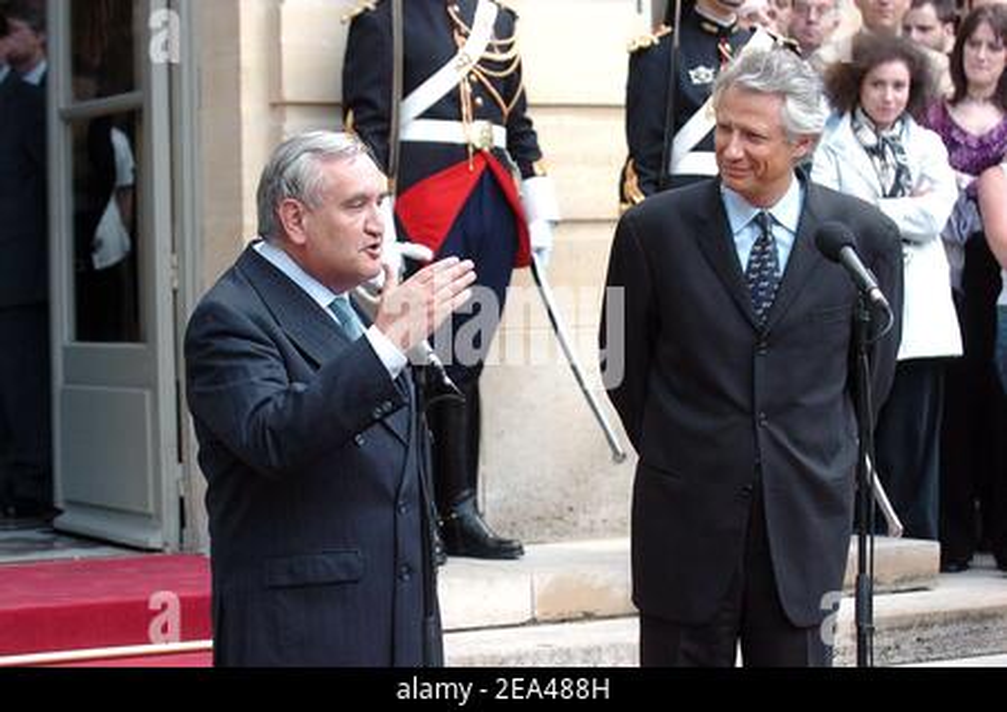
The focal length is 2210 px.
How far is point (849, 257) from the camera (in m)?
4.64
